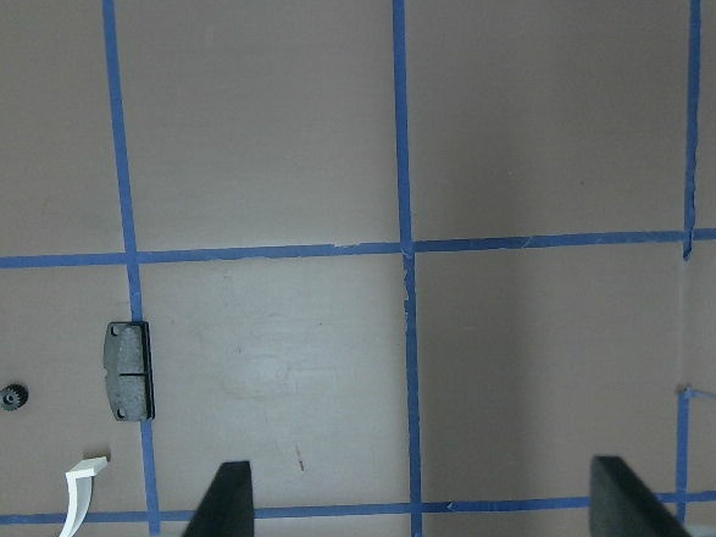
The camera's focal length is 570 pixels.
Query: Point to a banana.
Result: Can't see any banana.
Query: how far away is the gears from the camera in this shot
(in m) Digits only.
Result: 0.519
